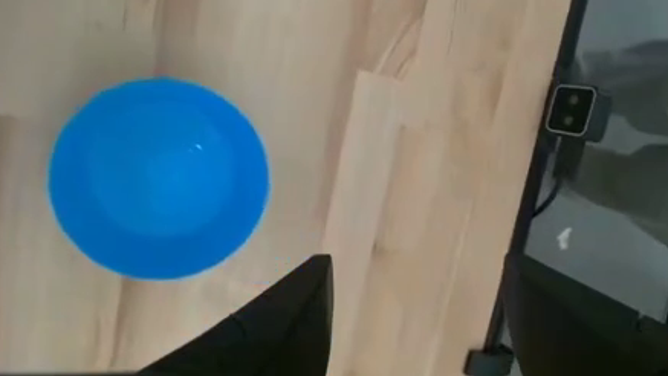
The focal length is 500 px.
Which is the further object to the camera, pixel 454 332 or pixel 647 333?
pixel 454 332

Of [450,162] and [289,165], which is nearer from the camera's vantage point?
[289,165]

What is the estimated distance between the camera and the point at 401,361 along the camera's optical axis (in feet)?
1.476

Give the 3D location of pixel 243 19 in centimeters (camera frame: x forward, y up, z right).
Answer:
(33.9, 11.3, -6.0)

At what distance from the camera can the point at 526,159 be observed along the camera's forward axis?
45.9 centimetres

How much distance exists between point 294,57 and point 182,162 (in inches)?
4.19

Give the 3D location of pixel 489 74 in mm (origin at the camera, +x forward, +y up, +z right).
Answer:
(423, 99, 136)

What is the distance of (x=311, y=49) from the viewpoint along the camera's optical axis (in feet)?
1.182

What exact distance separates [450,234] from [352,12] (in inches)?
8.21

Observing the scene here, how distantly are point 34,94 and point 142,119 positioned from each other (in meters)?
0.060

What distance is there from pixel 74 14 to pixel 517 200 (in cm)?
38.4

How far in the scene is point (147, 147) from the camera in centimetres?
32.9

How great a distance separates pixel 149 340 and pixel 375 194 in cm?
19.9

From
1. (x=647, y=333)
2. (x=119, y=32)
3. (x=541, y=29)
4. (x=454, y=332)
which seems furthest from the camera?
(x=454, y=332)

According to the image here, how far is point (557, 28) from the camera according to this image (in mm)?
442

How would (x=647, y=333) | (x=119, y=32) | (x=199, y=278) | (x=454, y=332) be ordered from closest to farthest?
(x=647, y=333) → (x=119, y=32) → (x=199, y=278) → (x=454, y=332)

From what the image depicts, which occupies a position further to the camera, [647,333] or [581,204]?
[581,204]

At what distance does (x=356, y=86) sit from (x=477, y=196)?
15.7 cm

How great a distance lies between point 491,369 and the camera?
486 mm

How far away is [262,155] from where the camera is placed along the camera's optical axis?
316 millimetres

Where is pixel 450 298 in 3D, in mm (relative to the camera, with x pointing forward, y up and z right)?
(457, -104, 110)

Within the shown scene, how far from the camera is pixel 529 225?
47.4 centimetres

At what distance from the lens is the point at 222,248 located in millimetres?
324
